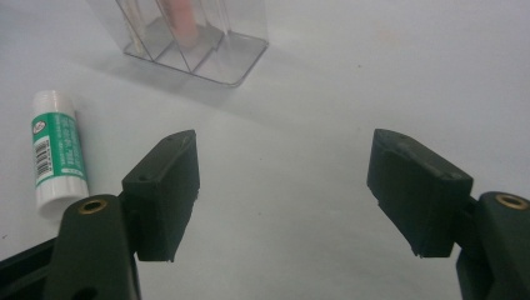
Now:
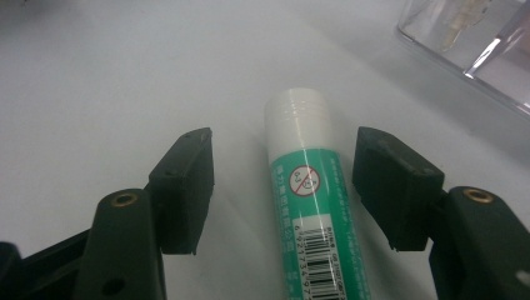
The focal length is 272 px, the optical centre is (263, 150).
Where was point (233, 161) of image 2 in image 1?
[29, 144]
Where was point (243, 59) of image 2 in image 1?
[36, 92]
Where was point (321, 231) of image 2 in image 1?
[45, 143]
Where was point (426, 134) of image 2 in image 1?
[133, 96]
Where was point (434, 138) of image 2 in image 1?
[137, 96]
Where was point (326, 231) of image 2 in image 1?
[47, 142]
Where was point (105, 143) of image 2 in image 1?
out of view
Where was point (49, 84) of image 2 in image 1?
out of view
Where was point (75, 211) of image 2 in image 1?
out of view
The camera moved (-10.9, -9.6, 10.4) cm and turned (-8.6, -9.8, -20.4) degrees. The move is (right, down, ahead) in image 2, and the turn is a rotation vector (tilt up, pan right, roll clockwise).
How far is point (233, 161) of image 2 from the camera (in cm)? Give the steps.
Match in image 1: (29, 144)
Lens distortion: small
Corrected for the turn = (29, 144) rotated by (8.6, 9.8, 20.4) degrees = (115, 39)
Disparity in y = 39 − 161 = -122 px
Pixels from centre = 39 − 150 = -111 px
Depth = (focal length × move down − pixels from centre × move ahead) ÷ disparity = (272 × (-9.6) − (-111) × 10.4) ÷ (-122) = (-2611.2 − (-1154.4)) ÷ (-122) = -1456.8 ÷ (-122) = 11.9 cm
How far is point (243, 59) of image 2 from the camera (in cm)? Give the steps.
Match in image 1: (36, 92)
Lens distortion: small
Corrected for the turn = (36, 92) rotated by (8.6, 9.8, 20.4) degrees = (132, -8)
Disparity in x = 132 − 243 = -111 px
Pixels from centre = 132 − 263 = -131 px
Depth = (focal length × move right − pixels from centre × move ahead) ÷ disparity = (272 × (-10.9) − (-131) × 10.4) ÷ (-111) = (-2964.8 − (-1362.4)) ÷ (-111) = -1602.4 ÷ (-111) = 14.4 cm
